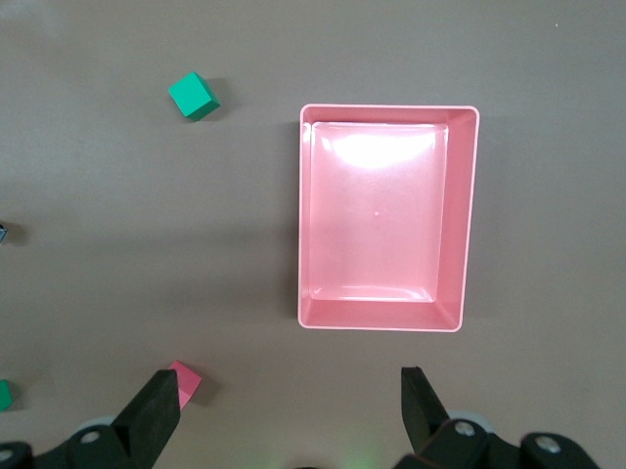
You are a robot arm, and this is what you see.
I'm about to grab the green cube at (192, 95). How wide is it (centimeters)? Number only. 5.3
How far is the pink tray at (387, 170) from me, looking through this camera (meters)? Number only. 0.619
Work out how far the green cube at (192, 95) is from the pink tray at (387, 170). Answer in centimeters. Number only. 32.5
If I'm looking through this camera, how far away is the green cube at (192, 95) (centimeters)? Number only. 56.3
